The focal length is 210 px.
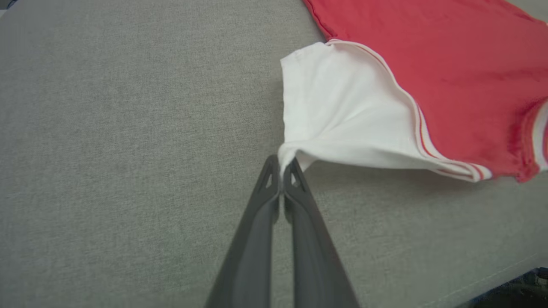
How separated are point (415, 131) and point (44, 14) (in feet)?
1.360

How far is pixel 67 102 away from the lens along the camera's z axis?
0.172 meters

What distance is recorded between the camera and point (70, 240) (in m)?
0.132

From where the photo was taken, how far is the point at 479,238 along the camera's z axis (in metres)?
0.154

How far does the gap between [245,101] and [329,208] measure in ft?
0.359

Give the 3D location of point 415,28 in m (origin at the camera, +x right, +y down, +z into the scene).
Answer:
(0.162, -0.134, 0.229)

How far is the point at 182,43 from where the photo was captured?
7.97 inches

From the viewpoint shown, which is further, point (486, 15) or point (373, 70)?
point (486, 15)

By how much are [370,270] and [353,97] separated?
0.125 meters

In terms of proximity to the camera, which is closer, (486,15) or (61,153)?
(61,153)

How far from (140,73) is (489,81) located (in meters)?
0.336

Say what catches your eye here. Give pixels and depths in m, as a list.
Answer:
- white sleeve (334, 111): 0.150 m

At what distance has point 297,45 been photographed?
20.8 centimetres

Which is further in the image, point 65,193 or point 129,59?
point 129,59

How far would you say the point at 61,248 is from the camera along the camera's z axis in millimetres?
130

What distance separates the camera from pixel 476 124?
0.579 feet

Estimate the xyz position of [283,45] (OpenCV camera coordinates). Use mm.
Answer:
(11, -101, 206)

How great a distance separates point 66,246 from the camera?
0.131m
